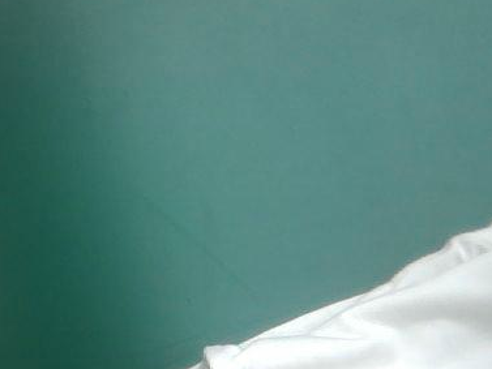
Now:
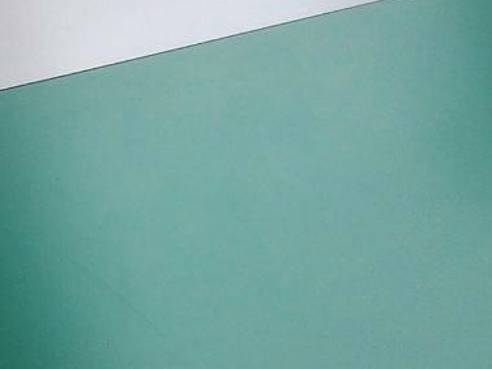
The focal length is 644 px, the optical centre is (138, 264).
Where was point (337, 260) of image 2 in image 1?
[485, 208]
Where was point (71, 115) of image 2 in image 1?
[148, 7]
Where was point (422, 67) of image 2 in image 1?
out of view
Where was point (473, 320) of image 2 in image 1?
out of view
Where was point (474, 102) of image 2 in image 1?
out of view
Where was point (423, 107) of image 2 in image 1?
out of view
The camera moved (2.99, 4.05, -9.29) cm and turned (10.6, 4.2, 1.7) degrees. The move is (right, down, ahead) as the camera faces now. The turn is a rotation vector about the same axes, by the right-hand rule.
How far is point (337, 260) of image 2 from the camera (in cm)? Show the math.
Match in image 1: (485, 208)
Lens distortion: small
Without the rotation = (485, 208) rotated by (-10.6, -4.2, -1.7) degrees = (426, 318)
Parallax in x = 426 - 337 = 89 px
Pixels from centre = 426 - 138 = 288 px
Depth = (focal length * move right - pixels from centre * move ahead) / parallax = (644 * 2.99 - 288 * (-9.29)) / 89 = (1925.56 - (-2675.52)) / 89 = 4601.08 / 89 = 51.7 cm
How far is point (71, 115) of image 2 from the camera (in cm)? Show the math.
Match in image 1: (148, 7)
Lens distortion: small
Without the rotation = (148, 7) rotated by (-10.6, -4.2, -1.7) degrees = (96, 137)
Parallax in x = 96 - 71 = 25 px
Pixels from centre = 96 - 138 = -42 px
Depth = (focal length * move right - pixels from centre * move ahead) / parallax = (644 * 2.99 - (-42) * (-9.29)) / 25 = (1925.56 - 390.18) / 25 = 1535.38 / 25 = 61.4 cm
